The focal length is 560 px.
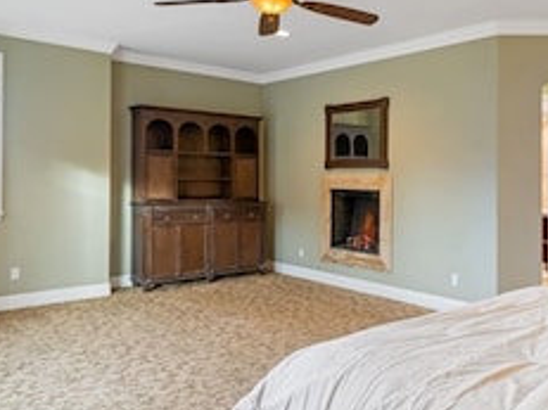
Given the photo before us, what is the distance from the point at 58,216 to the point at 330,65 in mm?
3211

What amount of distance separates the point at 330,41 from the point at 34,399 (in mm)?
3872

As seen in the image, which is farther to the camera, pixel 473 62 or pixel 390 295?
pixel 390 295

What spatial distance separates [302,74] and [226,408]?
4.44 meters

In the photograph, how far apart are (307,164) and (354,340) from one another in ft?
15.9

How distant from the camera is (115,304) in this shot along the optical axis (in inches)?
227

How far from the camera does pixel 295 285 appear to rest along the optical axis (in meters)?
6.47

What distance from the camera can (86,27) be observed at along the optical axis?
538 centimetres

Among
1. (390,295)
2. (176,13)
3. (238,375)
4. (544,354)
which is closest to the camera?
(544,354)

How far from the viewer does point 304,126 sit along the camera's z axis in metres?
6.78

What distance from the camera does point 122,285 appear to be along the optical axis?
6515 mm

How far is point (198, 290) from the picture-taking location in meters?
6.30

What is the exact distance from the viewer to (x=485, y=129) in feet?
15.6

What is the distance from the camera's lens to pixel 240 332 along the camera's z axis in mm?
4656

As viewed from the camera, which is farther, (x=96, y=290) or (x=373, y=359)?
(x=96, y=290)

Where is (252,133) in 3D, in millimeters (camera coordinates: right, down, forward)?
(-181, -925, 7266)

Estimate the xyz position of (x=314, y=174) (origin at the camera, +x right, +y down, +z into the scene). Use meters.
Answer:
(0.55, -0.38, 6.69)

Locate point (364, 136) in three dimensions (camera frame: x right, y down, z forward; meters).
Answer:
(1.07, -0.78, 6.17)

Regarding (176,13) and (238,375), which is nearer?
(238,375)

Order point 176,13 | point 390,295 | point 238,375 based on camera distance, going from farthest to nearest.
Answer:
point 390,295 > point 176,13 > point 238,375

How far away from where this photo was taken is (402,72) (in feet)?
18.1

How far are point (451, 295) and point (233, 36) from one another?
10.6ft

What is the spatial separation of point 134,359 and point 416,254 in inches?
110
